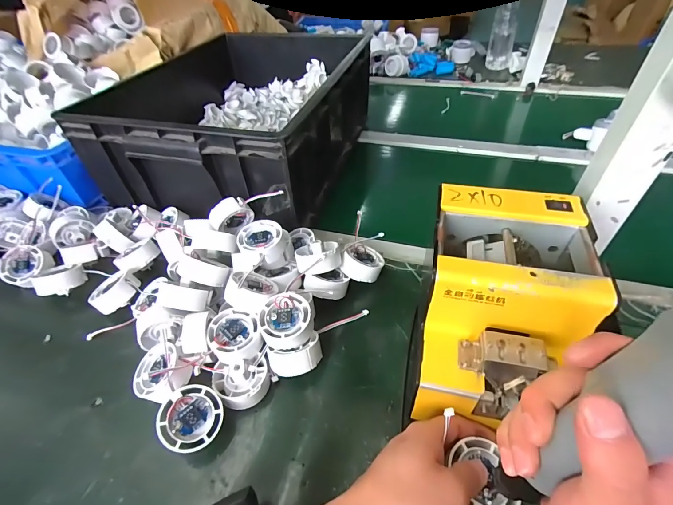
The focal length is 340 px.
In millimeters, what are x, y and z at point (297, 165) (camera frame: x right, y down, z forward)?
(-50, -112, 442)

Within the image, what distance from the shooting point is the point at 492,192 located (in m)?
0.320

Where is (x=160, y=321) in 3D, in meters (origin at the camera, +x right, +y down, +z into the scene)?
(-0.188, 0.074, 0.366)

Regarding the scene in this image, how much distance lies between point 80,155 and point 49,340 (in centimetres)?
26.3

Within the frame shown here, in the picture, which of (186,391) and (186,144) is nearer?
(186,391)

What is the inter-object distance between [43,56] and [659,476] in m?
0.998

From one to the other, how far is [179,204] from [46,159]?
7.15 inches

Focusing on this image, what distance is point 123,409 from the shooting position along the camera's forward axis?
1.138 feet

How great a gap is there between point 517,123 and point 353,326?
2.746ft

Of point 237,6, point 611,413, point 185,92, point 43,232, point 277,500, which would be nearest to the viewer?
point 611,413

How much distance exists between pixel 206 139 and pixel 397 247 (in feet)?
0.950

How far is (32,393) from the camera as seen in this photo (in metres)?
0.368

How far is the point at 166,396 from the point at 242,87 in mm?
706

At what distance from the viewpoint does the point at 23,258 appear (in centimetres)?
46.3

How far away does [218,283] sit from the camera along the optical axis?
0.391 m

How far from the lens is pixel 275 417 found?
13.01 inches

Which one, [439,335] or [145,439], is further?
[145,439]

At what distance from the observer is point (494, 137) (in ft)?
3.620

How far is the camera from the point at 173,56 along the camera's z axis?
2.206ft

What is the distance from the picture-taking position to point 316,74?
72.0 centimetres

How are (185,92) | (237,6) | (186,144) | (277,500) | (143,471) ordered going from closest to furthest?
1. (277,500)
2. (143,471)
3. (186,144)
4. (185,92)
5. (237,6)

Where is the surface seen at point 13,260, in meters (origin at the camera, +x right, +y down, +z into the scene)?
(-0.431, 0.010, 0.459)

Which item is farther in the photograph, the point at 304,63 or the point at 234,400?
the point at 304,63
